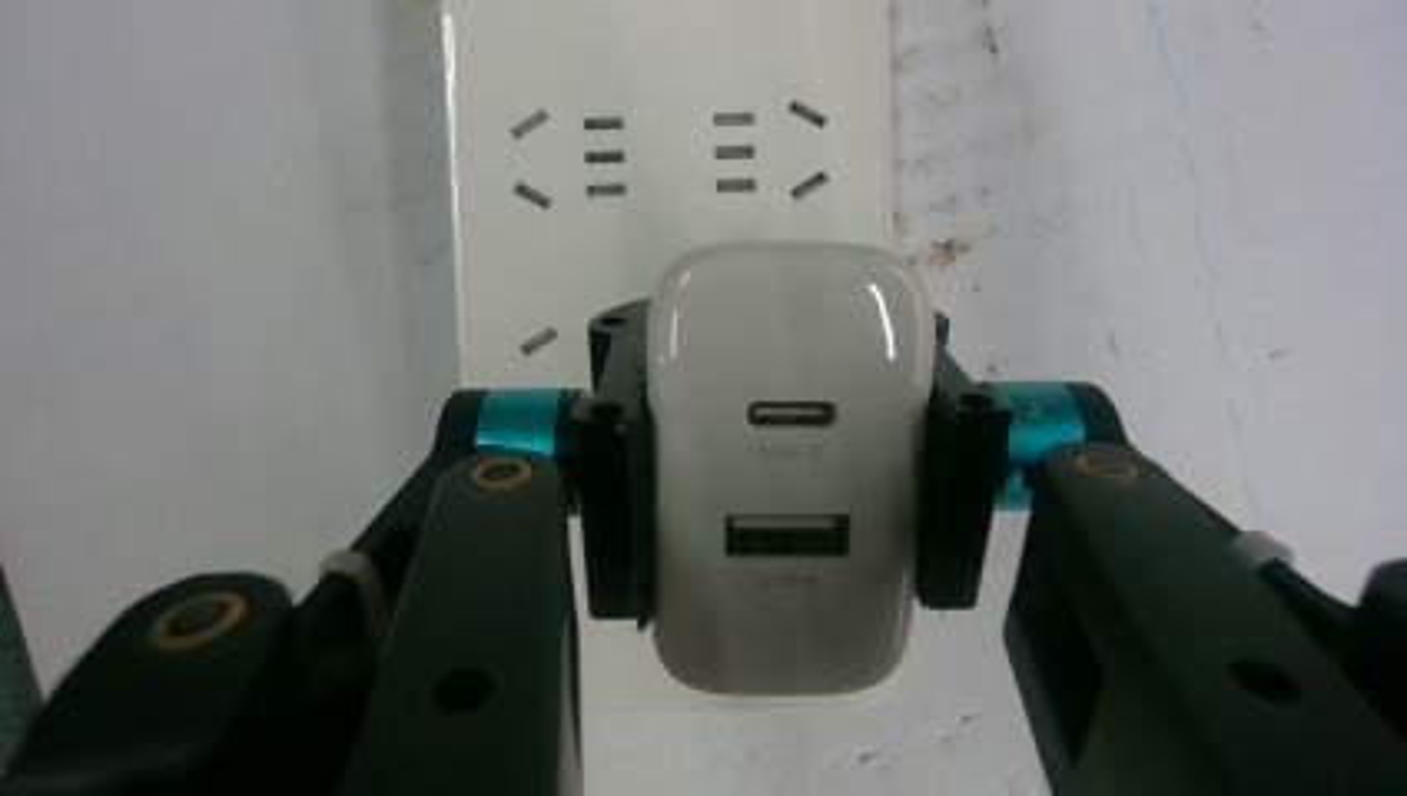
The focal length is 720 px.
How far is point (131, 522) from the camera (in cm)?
17.6
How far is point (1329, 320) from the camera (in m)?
0.17
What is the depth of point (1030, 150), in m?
0.17
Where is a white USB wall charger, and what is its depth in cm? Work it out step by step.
Pixel: (788, 465)
Opposite edges: (791, 243), (791, 694)
Apparent size = 694 − 243 = 451 px
Actual size ≈ 6.0 cm
Distance from the camera = focal length × actual size / apparent size = 720 × 6.0 / 451 = 9.6 cm
